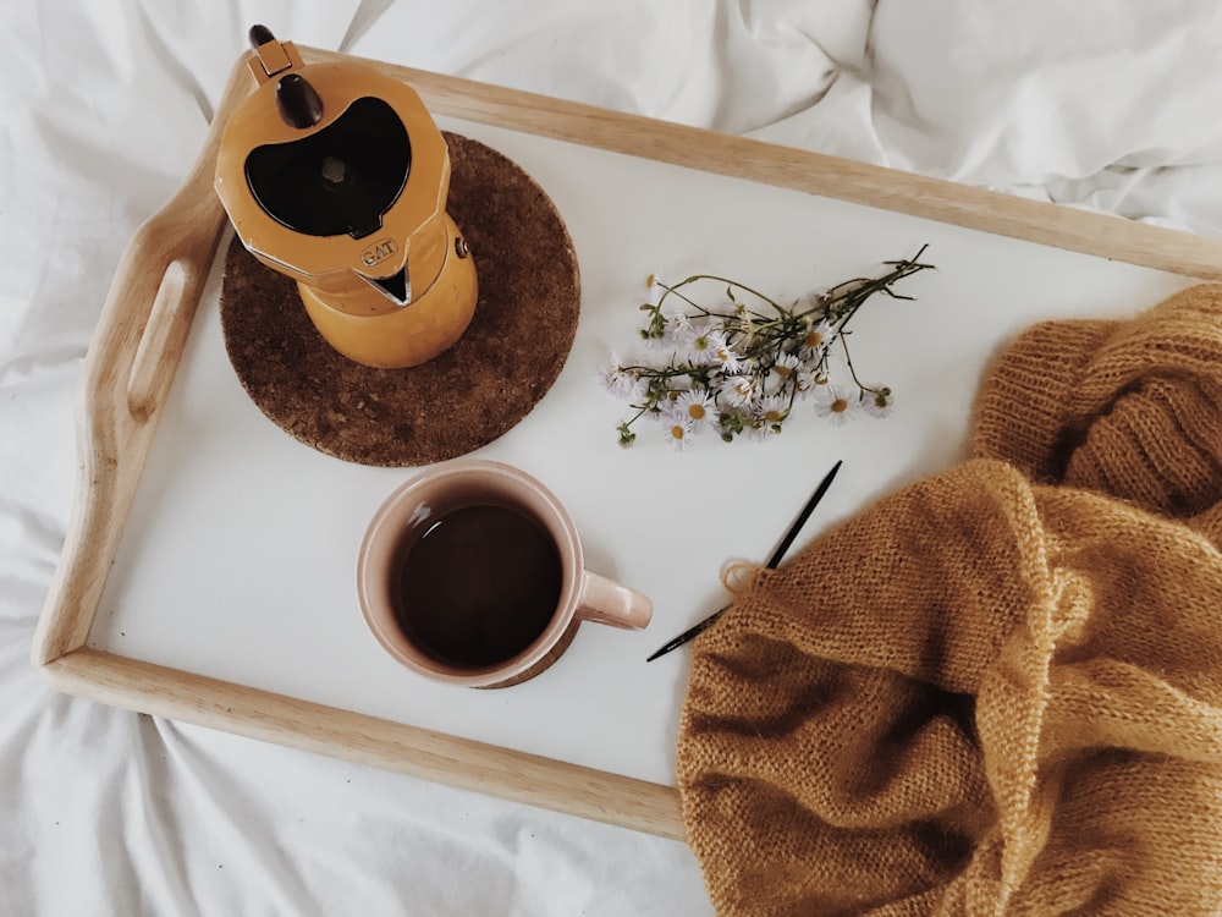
lens-to-dried flower sprig @ (748, 357) distance: 27.6 in
the pink ceramic mug @ (482, 576) vs the yellow moka pot @ (348, 204) closest: The yellow moka pot
depth reading for the round cork coaster @ (442, 383): 27.7 in
depth reading for the tray handle @ (133, 382): 27.8 in
the pink ceramic mug @ (482, 576) to the tray handle @ (133, 382) straight line: 8.0 in
depth at pixel (301, 559): 27.6 in
